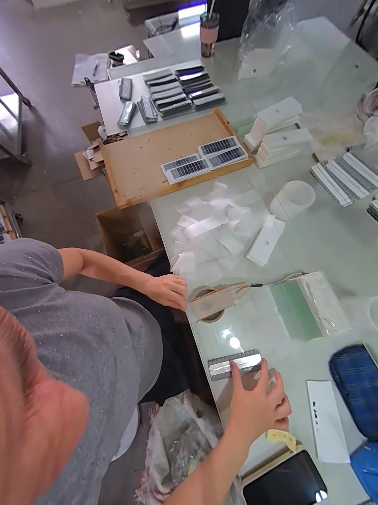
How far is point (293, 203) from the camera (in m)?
0.44
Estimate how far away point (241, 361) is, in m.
0.39
